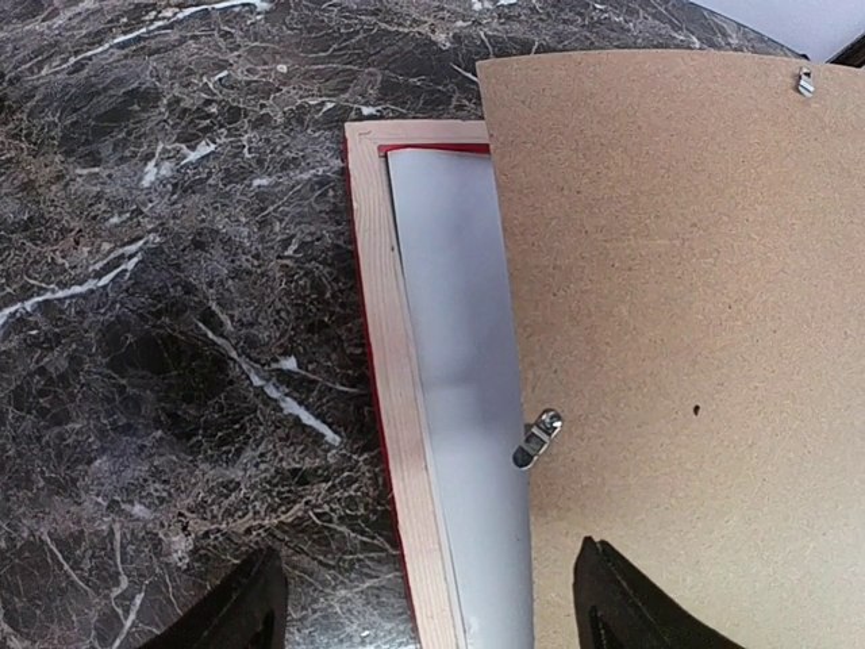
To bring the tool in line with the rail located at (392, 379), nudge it left.
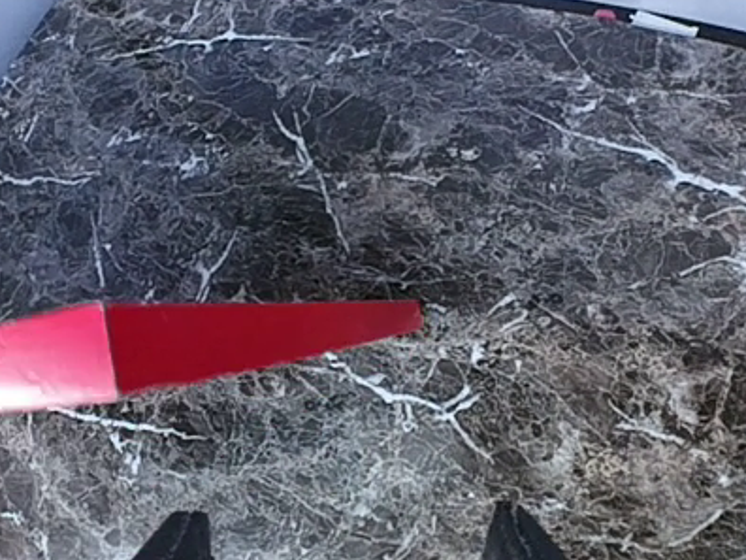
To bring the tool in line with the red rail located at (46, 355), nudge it left.
